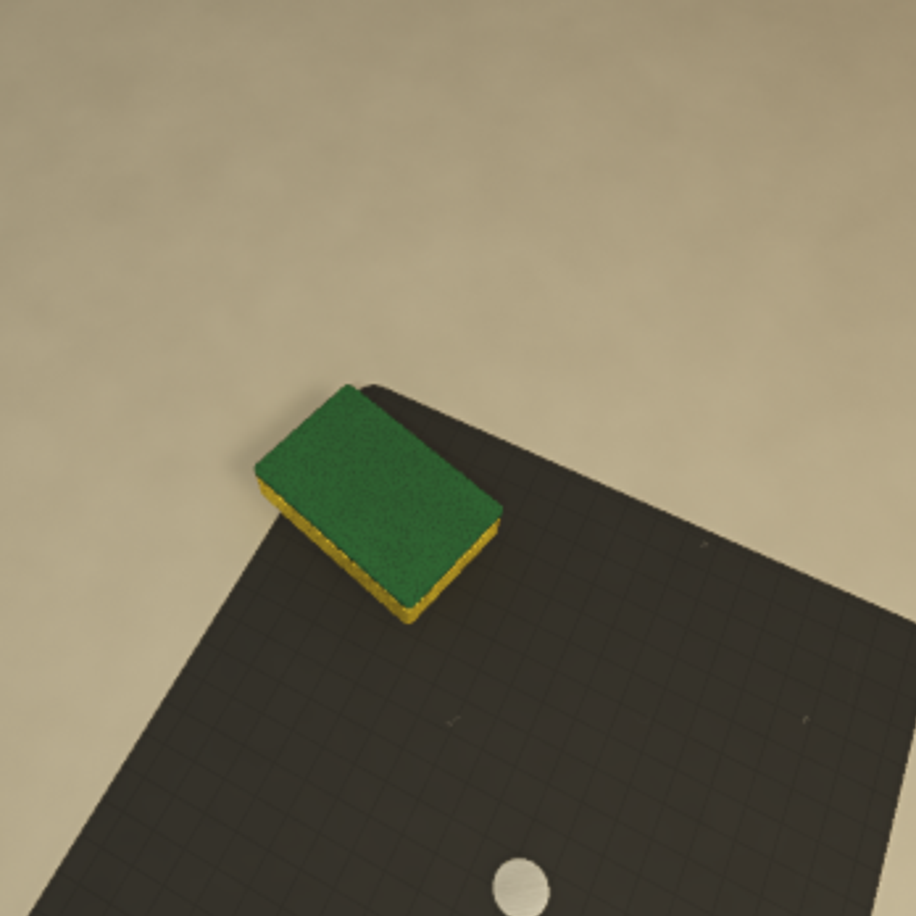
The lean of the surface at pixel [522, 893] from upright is 90°.
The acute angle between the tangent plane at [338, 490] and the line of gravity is 90°.
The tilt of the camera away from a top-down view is 28°.
